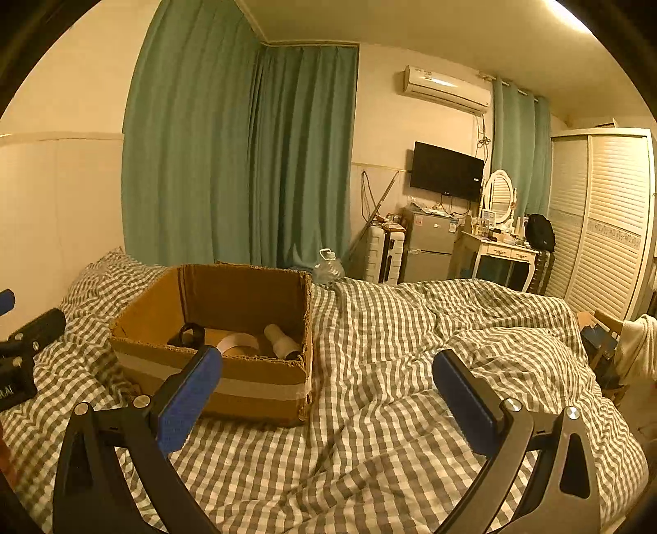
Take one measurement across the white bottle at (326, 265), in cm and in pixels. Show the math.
True span ≈ 20.9 cm
Edges: (313, 270), (339, 261)
Apparent span = √((339 − 313)² + (270 − 261)²) = 28 px
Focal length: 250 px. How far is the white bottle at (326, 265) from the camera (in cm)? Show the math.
Depth = focal length × true span / apparent span = 250 × 20.9 / 28 = 186.6 cm
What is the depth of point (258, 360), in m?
0.25
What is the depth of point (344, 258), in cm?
241.4
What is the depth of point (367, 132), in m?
2.07
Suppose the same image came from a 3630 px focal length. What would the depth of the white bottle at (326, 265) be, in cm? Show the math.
Depth = focal length × true span / apparent span = 3630 × 20.9 / 28 = 2709.5 cm
